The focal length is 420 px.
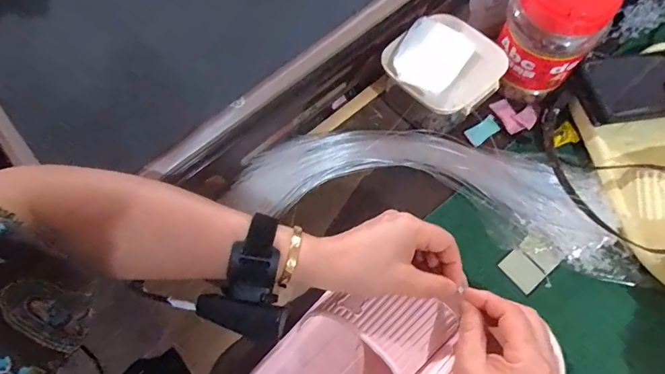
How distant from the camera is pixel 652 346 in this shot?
15.23 inches

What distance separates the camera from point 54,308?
0.271m

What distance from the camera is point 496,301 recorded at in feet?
1.057

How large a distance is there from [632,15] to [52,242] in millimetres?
653

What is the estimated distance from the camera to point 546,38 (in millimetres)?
474

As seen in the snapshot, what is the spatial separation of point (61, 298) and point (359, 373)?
245 millimetres

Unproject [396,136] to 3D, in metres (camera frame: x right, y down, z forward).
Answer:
(0.070, -0.056, 0.460)

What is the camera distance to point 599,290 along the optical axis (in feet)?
1.336

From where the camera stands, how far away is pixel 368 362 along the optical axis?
0.375 meters

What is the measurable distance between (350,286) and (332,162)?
6.78 inches

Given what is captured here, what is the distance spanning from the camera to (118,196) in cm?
30.0

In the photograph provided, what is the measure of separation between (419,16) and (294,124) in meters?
0.182

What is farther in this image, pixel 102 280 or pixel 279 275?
pixel 102 280

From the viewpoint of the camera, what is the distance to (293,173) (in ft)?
1.497

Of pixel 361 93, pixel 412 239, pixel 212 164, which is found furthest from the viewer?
pixel 361 93

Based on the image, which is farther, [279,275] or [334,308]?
[334,308]

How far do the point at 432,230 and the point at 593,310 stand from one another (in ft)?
0.681

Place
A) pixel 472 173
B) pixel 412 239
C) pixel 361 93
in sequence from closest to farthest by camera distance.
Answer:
1. pixel 412 239
2. pixel 472 173
3. pixel 361 93

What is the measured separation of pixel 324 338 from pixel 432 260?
4.91 inches

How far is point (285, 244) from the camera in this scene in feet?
1.041

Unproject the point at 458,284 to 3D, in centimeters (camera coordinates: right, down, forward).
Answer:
(10.5, 8.1, 34.4)

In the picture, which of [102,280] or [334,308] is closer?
[334,308]

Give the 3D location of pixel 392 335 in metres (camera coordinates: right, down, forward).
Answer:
(0.049, 0.124, 0.345)
